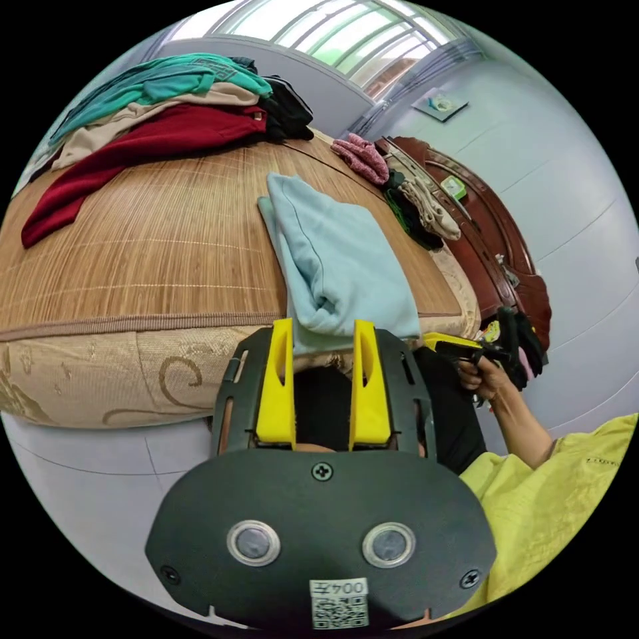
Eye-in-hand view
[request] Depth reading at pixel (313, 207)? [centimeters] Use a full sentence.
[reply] From the viewpoint of this photo, pixel (313, 207) is 30.8 centimeters away.
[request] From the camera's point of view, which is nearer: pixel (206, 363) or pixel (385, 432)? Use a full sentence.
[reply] Between pixel (385, 432) and pixel (206, 363), the nearer to the camera turns out to be pixel (385, 432).
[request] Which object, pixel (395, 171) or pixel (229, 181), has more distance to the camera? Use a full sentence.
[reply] In terms of distance to the camera, between pixel (395, 171) and pixel (229, 181) the larger belongs to pixel (395, 171).
